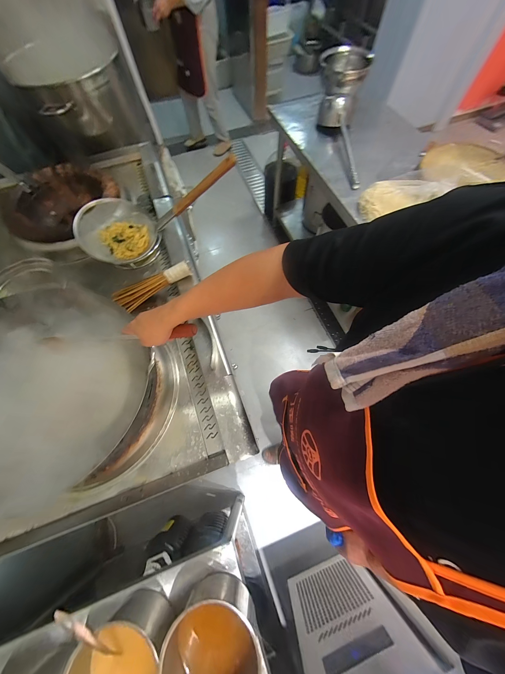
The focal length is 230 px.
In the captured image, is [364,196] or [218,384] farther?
[364,196]

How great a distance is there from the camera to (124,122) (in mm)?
1272

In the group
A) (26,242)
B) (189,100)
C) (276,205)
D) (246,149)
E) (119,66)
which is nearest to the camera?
(26,242)

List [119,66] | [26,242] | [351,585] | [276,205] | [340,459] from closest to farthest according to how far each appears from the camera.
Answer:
1. [340,459]
2. [351,585]
3. [26,242]
4. [119,66]
5. [276,205]

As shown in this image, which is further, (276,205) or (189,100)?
(189,100)

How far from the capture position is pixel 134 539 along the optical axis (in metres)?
1.111

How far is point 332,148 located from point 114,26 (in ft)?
4.478

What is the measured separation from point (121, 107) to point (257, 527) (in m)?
2.311

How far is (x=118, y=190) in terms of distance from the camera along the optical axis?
0.987 metres

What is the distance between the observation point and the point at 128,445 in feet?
1.928

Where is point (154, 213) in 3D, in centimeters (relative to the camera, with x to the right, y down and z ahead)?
(-41.7, -52.7, 97.0)

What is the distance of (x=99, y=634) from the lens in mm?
423

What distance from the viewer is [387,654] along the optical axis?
566 millimetres

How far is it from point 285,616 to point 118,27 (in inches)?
122.38

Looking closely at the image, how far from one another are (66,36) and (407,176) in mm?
1474

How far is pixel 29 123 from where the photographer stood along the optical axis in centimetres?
123.1

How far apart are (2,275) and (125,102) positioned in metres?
1.143

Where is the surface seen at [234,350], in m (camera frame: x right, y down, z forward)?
(-0.122, 0.090, 1.523)

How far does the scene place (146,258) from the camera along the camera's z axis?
2.954ft

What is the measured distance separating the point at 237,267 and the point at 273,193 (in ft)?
5.330

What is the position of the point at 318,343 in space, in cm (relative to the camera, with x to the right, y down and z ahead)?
(44.6, 4.6, 153.2)

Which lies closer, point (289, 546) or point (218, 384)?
point (218, 384)

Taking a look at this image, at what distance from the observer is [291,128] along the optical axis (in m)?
1.196
